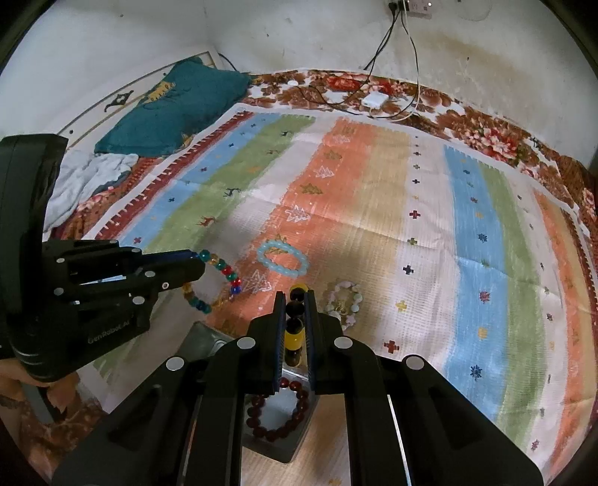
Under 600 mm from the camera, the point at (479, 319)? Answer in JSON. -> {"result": true}
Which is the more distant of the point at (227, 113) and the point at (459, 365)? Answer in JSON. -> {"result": "point at (227, 113)"}
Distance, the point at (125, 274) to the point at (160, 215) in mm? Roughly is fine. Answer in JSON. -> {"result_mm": 326}
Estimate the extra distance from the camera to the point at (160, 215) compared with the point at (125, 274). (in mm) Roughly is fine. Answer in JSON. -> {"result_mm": 275}
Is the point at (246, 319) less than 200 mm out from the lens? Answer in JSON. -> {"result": false}
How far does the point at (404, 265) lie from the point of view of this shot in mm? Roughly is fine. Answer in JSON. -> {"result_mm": 303}
